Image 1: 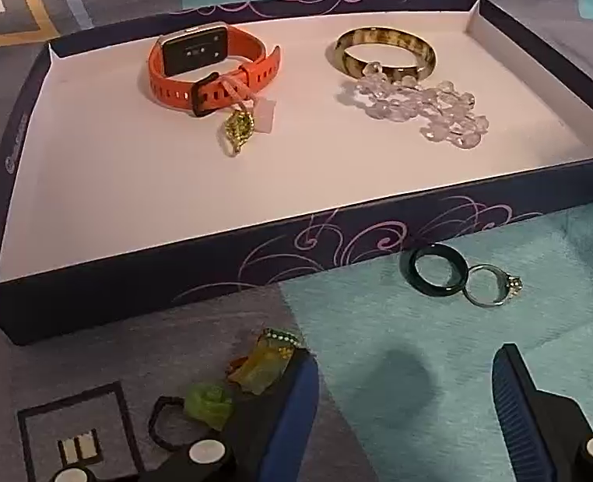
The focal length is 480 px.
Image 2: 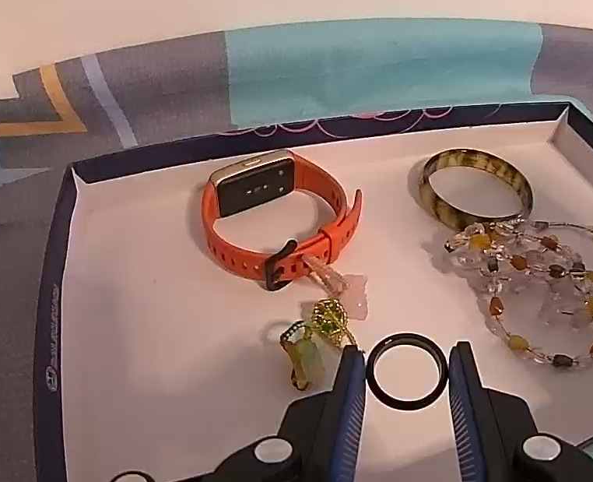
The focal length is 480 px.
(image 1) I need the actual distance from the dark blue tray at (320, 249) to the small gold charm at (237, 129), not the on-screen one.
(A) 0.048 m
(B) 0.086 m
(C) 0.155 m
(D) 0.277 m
B
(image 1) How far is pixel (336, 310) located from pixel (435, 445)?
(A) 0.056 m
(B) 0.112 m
A
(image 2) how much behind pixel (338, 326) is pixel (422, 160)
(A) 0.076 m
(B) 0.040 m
A
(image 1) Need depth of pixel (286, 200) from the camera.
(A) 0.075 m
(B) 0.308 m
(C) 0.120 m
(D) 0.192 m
D
